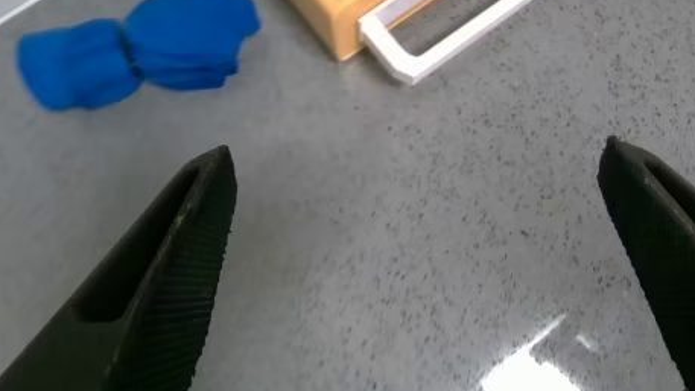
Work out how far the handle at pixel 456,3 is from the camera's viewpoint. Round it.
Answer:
about 40 centimeters
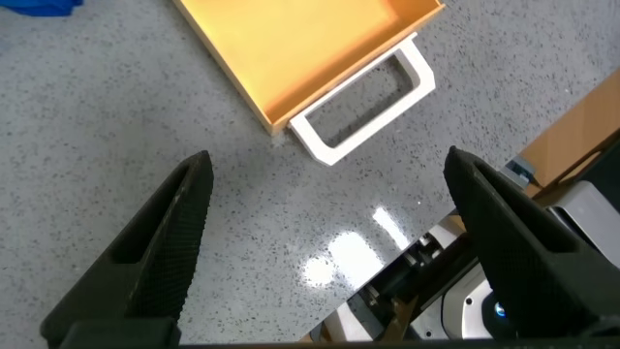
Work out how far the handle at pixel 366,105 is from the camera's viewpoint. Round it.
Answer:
about 33 centimeters
